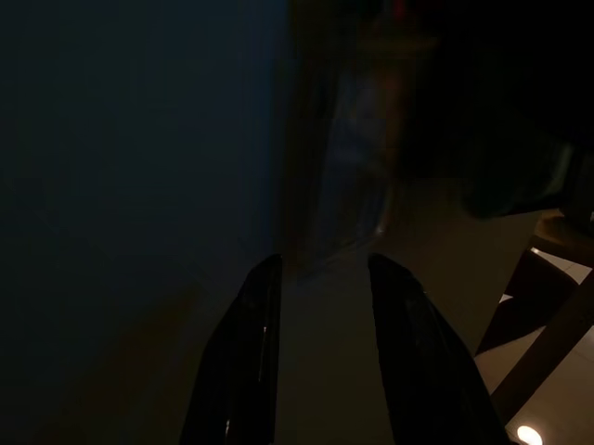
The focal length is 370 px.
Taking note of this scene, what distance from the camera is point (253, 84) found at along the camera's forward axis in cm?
12.2

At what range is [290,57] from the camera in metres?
0.125

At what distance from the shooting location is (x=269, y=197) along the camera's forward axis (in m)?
0.146

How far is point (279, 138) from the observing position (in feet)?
0.451

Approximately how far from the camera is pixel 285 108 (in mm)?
133

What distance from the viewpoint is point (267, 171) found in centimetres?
14.1

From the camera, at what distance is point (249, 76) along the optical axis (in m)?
0.119

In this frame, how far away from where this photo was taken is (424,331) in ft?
0.241

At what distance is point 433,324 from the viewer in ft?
0.249
